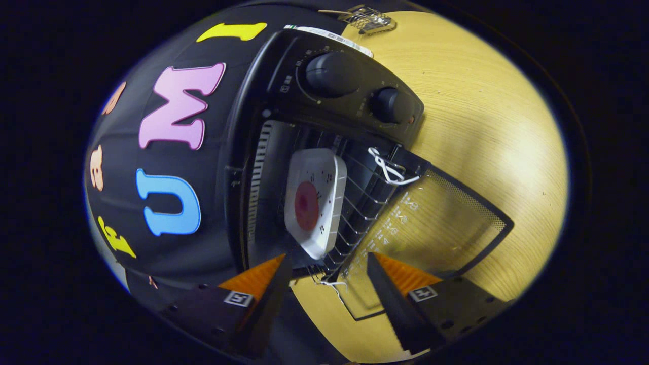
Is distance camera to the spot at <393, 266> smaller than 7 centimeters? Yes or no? No.
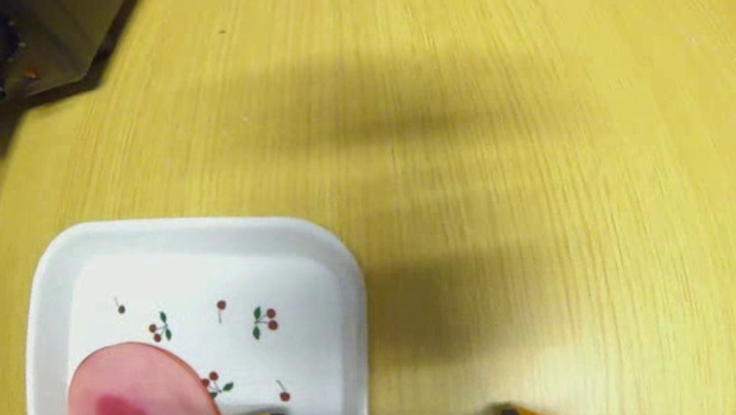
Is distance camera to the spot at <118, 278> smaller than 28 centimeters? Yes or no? Yes.
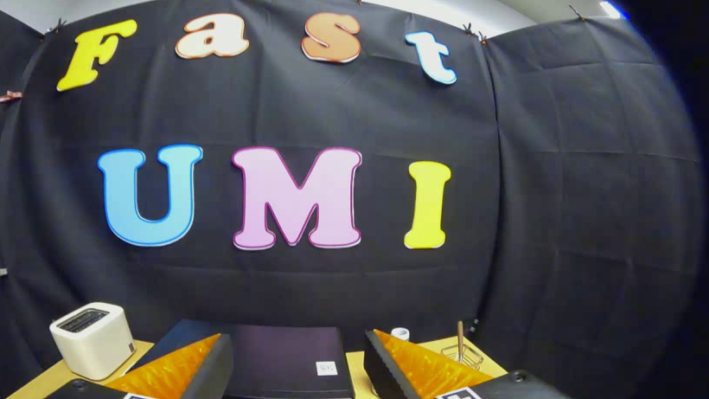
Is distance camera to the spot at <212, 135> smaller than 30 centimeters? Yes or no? No.
